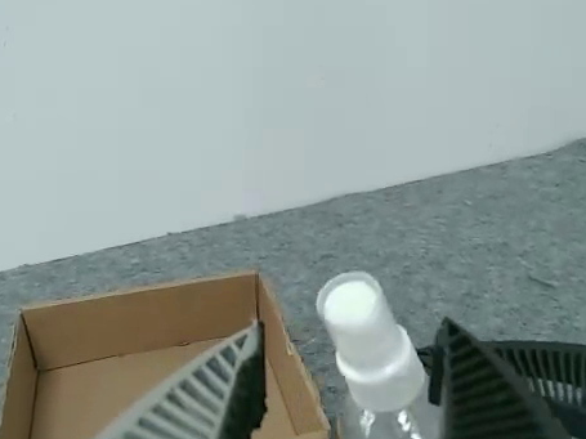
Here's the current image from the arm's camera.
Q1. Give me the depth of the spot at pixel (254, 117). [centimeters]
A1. Close to 60.4cm.

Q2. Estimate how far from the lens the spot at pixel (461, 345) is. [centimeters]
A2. About 11.5cm.

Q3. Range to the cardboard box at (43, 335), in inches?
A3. I'd estimate 17.7in.

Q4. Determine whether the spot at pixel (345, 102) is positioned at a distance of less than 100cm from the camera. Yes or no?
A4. Yes

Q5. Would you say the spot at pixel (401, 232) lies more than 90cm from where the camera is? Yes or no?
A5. No

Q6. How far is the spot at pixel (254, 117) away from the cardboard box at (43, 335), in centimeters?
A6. The distance is about 28.9cm.

